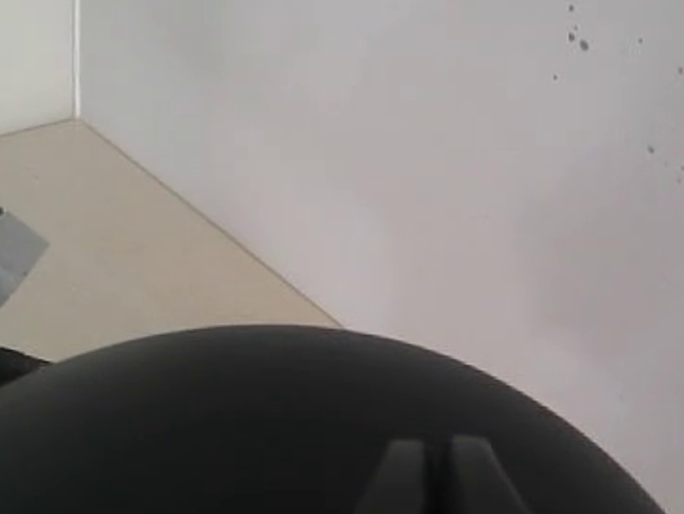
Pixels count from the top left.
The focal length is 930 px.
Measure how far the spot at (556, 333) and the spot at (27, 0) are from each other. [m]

Roughly 0.603 m.

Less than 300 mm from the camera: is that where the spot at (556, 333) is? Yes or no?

No.

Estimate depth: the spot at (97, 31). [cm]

Roughly 92.2 cm.

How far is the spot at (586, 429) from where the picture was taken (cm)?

Roughly 62.2 cm.

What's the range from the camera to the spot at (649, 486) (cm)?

Roughly 59.8 cm.

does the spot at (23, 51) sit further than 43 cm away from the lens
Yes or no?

Yes.

